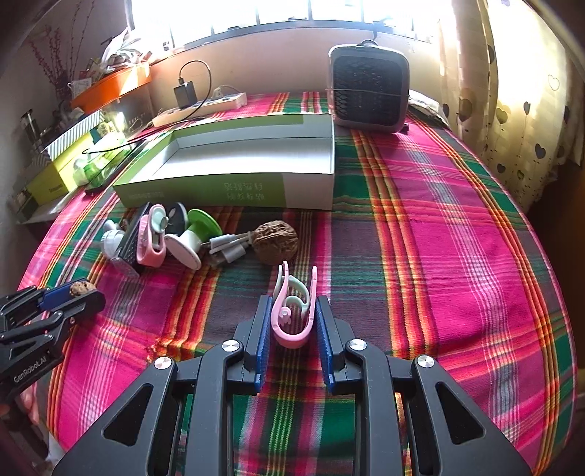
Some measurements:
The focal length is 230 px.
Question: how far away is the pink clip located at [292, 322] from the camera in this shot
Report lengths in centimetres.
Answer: Maybe 10.9 centimetres.

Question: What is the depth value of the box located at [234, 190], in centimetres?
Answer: It's about 18.1 centimetres away.

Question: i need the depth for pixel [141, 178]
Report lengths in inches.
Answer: Its depth is about 9.3 inches.

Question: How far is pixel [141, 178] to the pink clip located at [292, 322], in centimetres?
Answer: Approximately 26.6 centimetres.

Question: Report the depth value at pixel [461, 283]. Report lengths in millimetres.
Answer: About 127 millimetres from the camera.

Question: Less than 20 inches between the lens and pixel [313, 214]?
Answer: Yes.

